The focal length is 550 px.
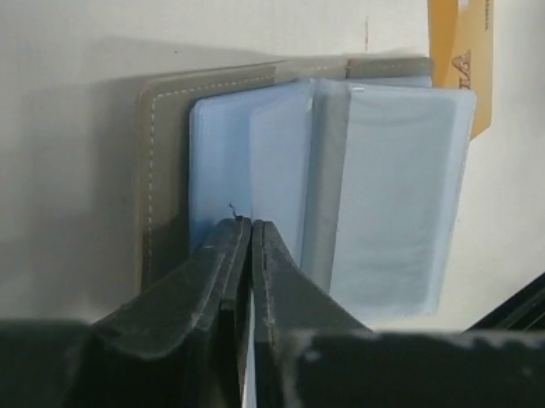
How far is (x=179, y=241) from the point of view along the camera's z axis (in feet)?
0.540

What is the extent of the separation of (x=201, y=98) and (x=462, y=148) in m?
0.101

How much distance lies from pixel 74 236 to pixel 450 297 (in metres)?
0.240

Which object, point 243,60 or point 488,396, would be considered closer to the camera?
point 488,396

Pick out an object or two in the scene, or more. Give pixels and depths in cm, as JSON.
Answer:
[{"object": "orange card", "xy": [464, 38], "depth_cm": 25.3}, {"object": "open card holder", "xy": [381, 190], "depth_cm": 19.6}]

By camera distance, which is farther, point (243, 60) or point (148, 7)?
point (243, 60)

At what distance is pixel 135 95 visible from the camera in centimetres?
15.1

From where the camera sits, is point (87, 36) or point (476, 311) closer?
point (87, 36)

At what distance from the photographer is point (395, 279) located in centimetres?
21.1

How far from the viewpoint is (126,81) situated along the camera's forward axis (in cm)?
14.7

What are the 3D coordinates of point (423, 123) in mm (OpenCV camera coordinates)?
(53, -29, 192)

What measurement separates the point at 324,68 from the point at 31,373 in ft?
0.582

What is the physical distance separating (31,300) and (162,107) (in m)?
0.063

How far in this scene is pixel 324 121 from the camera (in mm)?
185

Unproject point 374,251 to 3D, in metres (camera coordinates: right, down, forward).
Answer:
(0.038, 0.017, 0.204)

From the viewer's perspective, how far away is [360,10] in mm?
200

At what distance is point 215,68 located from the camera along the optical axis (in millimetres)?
164

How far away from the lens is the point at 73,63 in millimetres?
136
